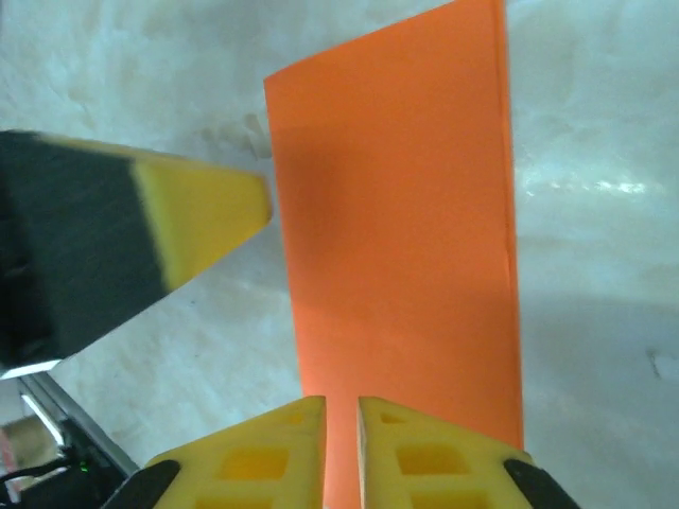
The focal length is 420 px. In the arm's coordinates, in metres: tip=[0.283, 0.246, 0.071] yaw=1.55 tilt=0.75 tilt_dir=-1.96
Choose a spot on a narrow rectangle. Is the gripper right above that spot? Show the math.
Narrow rectangle: pixel (403, 234)
Going straight down, the gripper lands at: (465, 334)
Error right in the image ~ -0.025 m
Error up in the image ~ 0.031 m
Image right, in the arm's axes = (cos(yaw), sin(yaw)) = (cos(1.55), sin(1.55)) = (0.021, 1.000)
Image up, in the arm's axes = (-sin(yaw), cos(yaw)) = (-1.000, 0.021)
Move = error right * image right + error up * image up = -0.025 * (0.021, 1.000) + 0.031 * (-1.000, 0.021) = (-0.032, -0.024) m
New position = tip + move = (0.283, 0.246) + (-0.032, -0.024) = (0.251, 0.222) m
Distance to move = sqrt((-0.032)**2 + (-0.024)**2) = 0.040 m
Lined up (within 0.02 m)? 0.040 >= 0.02, so no
